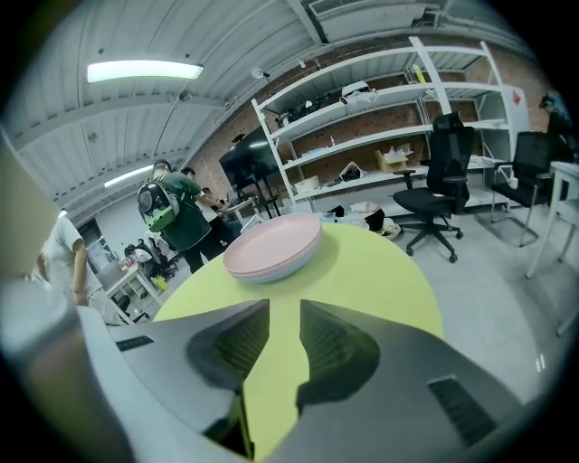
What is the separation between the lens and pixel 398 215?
1350mm

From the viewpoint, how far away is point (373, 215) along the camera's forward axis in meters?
1.37

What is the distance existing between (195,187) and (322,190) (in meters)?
1.41

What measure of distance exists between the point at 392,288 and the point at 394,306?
0.03 metres

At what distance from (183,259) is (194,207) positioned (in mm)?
3379

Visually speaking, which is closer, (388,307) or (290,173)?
(388,307)

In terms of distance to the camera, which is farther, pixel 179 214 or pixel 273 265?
pixel 179 214

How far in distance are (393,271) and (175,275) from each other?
12.848 ft

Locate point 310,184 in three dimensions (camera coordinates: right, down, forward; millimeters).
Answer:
(303, -628, 1681)

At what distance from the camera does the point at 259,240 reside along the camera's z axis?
1.335ft

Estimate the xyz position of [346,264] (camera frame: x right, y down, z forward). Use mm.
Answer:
(106, 55, 232)

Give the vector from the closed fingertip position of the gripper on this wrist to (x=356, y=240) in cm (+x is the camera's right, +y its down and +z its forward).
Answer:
(16.1, -3.9, 17.5)

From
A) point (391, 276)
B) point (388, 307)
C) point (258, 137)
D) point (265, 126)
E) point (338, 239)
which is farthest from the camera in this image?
point (258, 137)

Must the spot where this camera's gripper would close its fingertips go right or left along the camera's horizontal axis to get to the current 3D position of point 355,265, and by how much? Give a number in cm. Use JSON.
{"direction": "right", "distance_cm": 12.8}

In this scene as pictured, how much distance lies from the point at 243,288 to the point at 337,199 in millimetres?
2168

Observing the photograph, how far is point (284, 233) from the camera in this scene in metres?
0.39

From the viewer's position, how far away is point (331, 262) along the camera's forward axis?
0.25m

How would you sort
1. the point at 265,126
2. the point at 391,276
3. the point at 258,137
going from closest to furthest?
the point at 391,276
the point at 265,126
the point at 258,137

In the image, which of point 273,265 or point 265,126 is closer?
point 273,265

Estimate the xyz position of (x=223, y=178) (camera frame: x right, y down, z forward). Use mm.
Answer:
(-1530, -1322, 2962)

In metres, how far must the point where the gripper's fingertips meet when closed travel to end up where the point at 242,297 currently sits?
0.18

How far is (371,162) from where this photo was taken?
5.318 feet

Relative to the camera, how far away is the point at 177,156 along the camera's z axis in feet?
9.52

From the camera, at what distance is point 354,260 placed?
23.3 centimetres

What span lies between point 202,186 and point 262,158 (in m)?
2.60

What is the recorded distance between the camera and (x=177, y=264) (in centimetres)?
336.6

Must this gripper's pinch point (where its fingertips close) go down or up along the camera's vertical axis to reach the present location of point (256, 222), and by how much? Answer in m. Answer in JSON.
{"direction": "up", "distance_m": 0.175}
